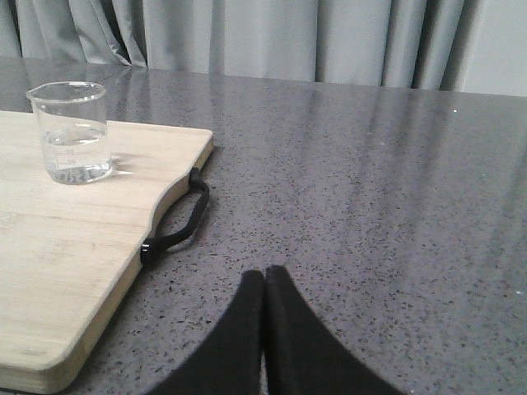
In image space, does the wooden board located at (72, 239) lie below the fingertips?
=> no
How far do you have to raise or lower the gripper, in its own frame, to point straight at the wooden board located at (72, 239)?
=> down: 38 millimeters
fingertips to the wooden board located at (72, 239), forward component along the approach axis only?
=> 111 millimeters
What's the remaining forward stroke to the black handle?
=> 106 millimeters
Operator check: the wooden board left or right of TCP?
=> left
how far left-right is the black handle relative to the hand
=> left: 63 millimeters
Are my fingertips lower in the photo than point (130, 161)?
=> yes
